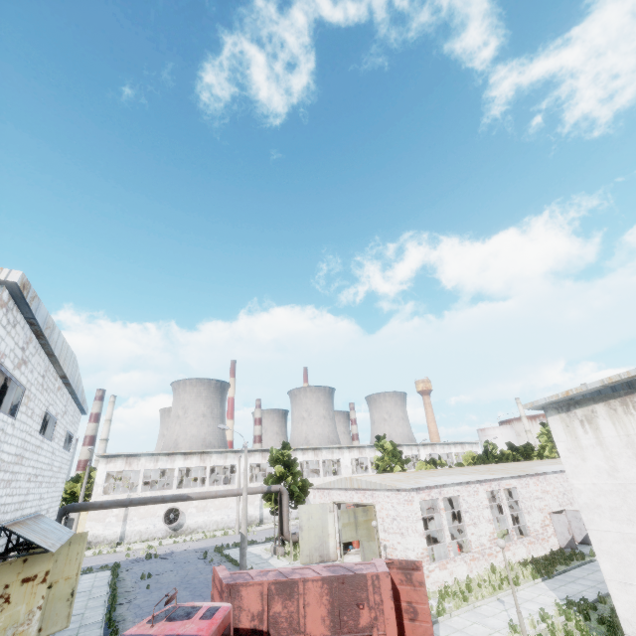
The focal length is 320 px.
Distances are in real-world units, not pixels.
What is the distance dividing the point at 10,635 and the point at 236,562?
17.3 m

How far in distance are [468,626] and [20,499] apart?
18.8 m

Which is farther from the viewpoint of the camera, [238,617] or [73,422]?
[73,422]

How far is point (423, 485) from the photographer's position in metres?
20.0

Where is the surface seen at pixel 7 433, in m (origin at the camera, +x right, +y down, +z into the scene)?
(-9.57, 3.57, 9.80)

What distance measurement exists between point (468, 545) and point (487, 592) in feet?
12.0

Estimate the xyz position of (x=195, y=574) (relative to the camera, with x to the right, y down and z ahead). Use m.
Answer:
(-9.11, 19.07, 23.61)

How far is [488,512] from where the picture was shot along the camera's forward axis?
21.5 meters

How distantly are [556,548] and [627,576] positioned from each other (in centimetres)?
1796

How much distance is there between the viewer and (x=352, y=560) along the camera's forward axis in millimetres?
23812

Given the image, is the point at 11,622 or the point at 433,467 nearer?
the point at 11,622

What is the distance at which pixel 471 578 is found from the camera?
18.2 metres

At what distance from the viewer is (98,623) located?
53.8ft

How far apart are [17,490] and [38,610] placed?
4550 millimetres

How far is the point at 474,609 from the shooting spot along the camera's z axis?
14875 millimetres

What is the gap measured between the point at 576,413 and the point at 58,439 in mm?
23645

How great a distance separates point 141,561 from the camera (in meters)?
28.8

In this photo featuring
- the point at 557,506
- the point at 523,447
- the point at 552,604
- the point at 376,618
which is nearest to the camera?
the point at 376,618

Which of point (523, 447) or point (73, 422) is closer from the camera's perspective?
point (73, 422)

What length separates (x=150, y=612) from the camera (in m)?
17.3

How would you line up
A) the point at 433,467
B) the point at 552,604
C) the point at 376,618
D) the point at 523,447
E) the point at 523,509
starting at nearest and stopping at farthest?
the point at 376,618 → the point at 552,604 → the point at 523,509 → the point at 433,467 → the point at 523,447

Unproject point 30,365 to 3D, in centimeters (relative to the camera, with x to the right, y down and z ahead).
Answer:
(-971, 159, 1073)

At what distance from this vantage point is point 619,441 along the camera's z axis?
33.9ft
